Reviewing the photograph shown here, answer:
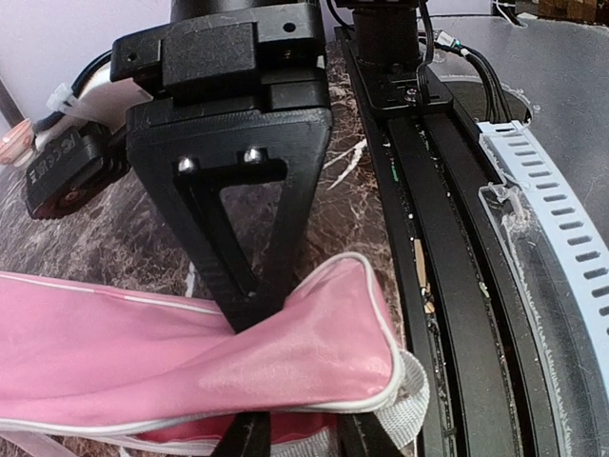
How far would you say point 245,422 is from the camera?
7.2cm

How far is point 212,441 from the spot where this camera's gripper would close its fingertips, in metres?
0.05

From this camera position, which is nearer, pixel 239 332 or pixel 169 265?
pixel 239 332

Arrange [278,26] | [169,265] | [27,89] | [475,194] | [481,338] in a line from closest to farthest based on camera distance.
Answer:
[278,26], [481,338], [475,194], [169,265], [27,89]

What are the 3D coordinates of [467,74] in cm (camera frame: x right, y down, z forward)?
(16.8, -15.2, 26.5)

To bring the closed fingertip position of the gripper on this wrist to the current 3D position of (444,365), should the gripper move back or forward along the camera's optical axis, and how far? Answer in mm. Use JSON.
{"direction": "forward", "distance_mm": 30}

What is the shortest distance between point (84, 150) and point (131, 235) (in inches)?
4.83

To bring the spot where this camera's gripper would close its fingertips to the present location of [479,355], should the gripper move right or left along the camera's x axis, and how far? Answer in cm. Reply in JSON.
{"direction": "right", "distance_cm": 7.6}

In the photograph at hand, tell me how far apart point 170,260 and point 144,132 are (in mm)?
123

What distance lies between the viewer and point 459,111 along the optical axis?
231 mm

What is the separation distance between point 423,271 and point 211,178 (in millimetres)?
114

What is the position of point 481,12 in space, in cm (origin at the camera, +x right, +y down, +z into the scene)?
(31.5, -36.8, 40.6)

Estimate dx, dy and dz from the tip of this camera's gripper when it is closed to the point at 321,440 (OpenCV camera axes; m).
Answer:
(0.006, 0.020, 0.006)

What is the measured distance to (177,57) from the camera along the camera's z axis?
3.01 inches

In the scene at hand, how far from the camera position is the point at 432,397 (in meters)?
0.11

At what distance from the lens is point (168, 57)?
76 mm

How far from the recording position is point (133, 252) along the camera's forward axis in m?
0.21

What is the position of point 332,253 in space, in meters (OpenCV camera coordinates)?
(0.019, 0.013, 0.173)

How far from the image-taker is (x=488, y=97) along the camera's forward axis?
0.24 m

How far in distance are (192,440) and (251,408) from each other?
0.05 metres

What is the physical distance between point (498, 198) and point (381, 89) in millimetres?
148

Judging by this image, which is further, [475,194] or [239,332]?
[475,194]

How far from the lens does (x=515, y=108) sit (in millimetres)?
220

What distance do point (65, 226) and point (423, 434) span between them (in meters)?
0.33

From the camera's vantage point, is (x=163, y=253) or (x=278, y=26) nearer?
(x=278, y=26)

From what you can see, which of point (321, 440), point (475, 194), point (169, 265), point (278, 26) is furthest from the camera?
point (169, 265)

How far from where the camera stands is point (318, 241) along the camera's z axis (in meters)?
0.18
